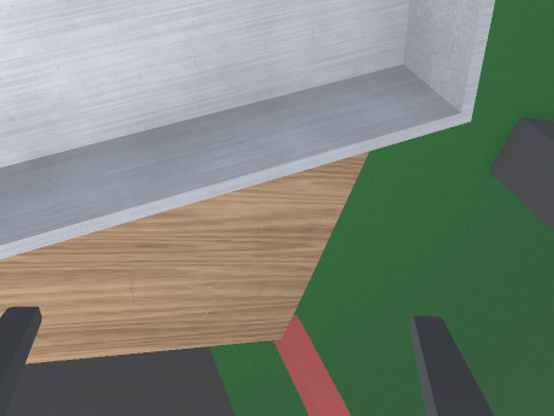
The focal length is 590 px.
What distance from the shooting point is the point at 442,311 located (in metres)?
2.211

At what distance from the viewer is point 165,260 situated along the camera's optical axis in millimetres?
332

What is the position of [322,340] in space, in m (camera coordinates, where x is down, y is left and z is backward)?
(0.457, -0.156, -2.023)

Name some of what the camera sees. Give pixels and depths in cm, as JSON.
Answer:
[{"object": "bin", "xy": [159, 66], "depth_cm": 25.7}]

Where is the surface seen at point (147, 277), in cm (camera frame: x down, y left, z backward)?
(3.9, 7.4, -33.5)

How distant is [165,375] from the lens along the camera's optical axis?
20.79 inches

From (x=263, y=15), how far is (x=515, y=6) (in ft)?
4.501

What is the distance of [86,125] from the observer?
0.855ft

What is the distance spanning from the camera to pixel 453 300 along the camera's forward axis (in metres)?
2.191

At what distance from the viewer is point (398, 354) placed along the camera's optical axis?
7.502 feet

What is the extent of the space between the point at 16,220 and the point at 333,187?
0.179 metres

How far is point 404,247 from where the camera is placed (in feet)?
6.135

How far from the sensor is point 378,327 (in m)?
2.108

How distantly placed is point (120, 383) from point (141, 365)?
28 mm
